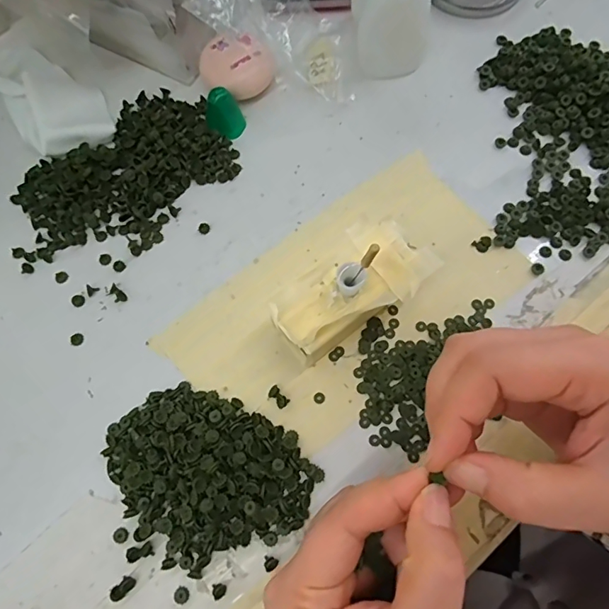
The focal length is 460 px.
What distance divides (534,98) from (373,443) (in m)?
0.25

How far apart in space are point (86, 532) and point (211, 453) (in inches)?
2.93

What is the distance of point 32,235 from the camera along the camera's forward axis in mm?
285

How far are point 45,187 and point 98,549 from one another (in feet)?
0.69

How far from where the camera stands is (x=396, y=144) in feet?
0.99

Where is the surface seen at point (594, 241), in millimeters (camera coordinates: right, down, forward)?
(172, -37, 274)

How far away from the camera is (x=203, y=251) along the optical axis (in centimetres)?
28.1

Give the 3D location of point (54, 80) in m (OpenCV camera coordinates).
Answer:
(-0.170, -0.152, 0.312)

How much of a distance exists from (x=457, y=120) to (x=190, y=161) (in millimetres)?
178

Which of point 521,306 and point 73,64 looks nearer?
point 521,306

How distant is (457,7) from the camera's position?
0.33 m

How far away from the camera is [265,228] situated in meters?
0.28

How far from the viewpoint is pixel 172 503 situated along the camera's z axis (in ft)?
0.76

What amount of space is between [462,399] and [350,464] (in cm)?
9.5

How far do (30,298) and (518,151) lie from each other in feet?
1.04

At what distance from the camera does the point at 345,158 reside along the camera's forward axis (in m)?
0.30

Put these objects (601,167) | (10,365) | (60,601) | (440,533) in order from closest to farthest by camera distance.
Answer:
(440,533) < (60,601) < (10,365) < (601,167)

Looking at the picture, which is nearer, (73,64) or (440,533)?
(440,533)

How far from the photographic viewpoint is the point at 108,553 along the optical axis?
0.23 metres

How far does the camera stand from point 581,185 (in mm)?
286

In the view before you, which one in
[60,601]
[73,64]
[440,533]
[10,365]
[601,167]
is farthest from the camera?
[73,64]

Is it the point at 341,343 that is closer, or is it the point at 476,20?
the point at 341,343

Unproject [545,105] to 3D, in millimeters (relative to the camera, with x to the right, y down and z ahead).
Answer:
(157, -129, 299)
